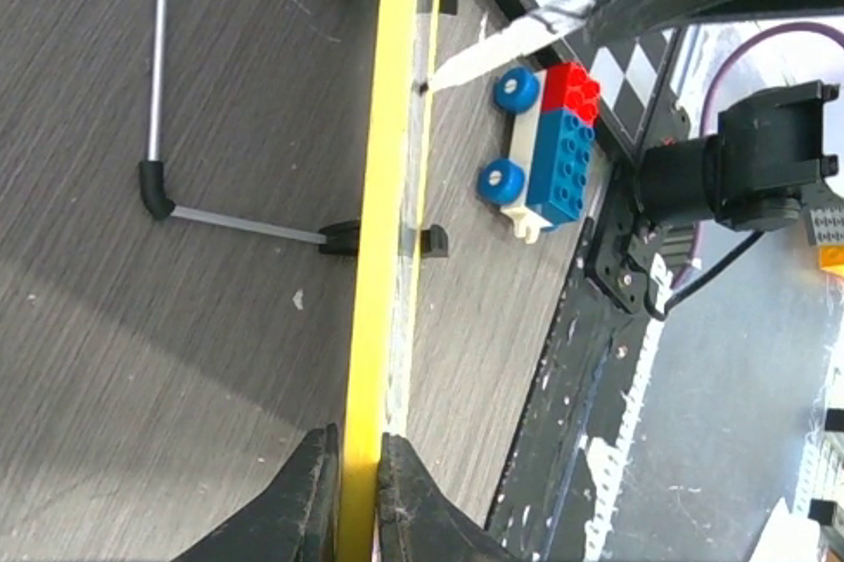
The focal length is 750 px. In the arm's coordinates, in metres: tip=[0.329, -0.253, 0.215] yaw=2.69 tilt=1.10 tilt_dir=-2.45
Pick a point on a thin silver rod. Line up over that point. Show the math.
Thin silver rod: at (184, 213)
Spot straight below the gripper: (48, 428)
Offset right in the image: about 0.055 m
Offset up in the image: about 0.097 m
Image right, in the arm's axes = (cos(yaw), sin(yaw)) = (cos(2.69), sin(2.69)) = (-0.900, 0.436)
Image up, in the arm's axes = (-sin(yaw), cos(yaw)) = (-0.436, -0.900)
Move = offset right * image right + offset up * image up = 0.055 * (-0.900, 0.436) + 0.097 * (-0.436, -0.900) = (-0.092, -0.063) m
Goal = tip + move = (0.329, -0.253) + (-0.092, -0.063) = (0.237, -0.316) m
Distance to move = sqrt((-0.092)^2 + (-0.063)^2) = 0.112 m
Already lined up (within 0.02 m)? 0.112 >= 0.02, so no
